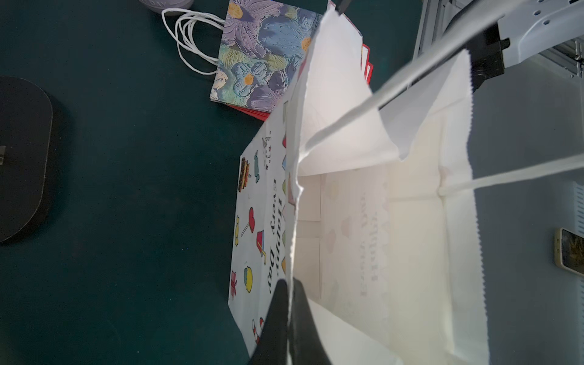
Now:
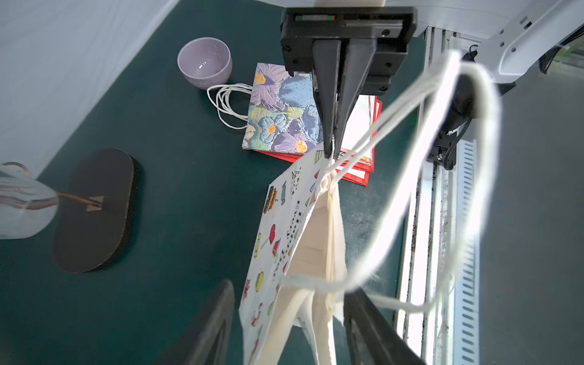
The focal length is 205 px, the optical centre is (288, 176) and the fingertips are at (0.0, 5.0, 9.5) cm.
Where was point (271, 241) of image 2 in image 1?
[252, 230]
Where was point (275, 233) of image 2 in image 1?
[255, 220]
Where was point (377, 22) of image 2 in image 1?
out of view
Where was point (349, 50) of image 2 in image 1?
out of view
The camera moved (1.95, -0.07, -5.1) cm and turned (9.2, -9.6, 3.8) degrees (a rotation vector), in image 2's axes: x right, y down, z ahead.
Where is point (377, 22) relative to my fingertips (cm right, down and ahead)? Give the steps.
In image 1: out of view, so can't triangulate
Depth ~ 15.4 cm
Right of the camera ~ 6.7 cm
Down from the camera ~ -10.9 cm
From the fingertips = (right, down, depth) - fingertips = (6.7, -10.9, 15.4) - (0.0, 5.0, 9.5) = (6.7, -15.9, 5.9) cm
Between the fingers? no
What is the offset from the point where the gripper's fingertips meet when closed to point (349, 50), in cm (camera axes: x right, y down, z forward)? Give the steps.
In image 1: out of view, so can't triangulate
Depth ~ 15.2 cm
Right of the camera ~ 4.5 cm
Down from the camera ~ -8.7 cm
From the fingertips = (right, down, depth) - fingertips = (4.5, -8.7, 15.2) - (0.0, 5.0, 9.5) = (4.5, -13.7, 5.7) cm
Between the fingers? no
